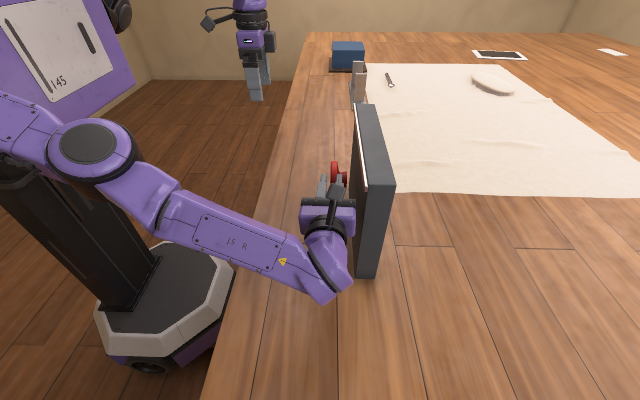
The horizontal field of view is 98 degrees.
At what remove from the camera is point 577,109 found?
1.229 metres

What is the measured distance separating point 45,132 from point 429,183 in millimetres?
834

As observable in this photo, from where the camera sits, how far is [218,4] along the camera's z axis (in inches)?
117.82

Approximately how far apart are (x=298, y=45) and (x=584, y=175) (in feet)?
10.180

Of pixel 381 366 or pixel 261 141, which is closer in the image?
pixel 381 366

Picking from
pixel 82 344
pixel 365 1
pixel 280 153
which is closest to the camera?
pixel 280 153

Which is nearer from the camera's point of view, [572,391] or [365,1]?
[572,391]

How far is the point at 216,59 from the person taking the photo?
132.32 inches

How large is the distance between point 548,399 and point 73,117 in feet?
3.240

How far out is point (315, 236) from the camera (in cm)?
42.1

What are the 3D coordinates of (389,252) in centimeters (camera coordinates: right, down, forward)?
(16.2, 12.2, 65.3)

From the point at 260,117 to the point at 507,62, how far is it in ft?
6.598

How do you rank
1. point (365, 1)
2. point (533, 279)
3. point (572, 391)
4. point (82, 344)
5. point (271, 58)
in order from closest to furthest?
point (572, 391) < point (533, 279) < point (82, 344) < point (365, 1) < point (271, 58)

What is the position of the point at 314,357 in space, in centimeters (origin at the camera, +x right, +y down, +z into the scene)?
(-1.0, 27.3, 48.6)

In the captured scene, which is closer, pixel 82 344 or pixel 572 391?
pixel 572 391

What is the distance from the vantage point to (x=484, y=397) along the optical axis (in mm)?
442

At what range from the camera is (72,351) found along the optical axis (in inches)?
45.25

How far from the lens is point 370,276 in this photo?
59.2 cm

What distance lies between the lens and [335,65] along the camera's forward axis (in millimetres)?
1600

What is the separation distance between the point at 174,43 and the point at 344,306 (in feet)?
12.479

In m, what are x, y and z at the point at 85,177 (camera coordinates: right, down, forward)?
(-0.277, -0.027, 0.331)

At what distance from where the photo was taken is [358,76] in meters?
1.192

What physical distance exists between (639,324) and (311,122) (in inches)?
41.03
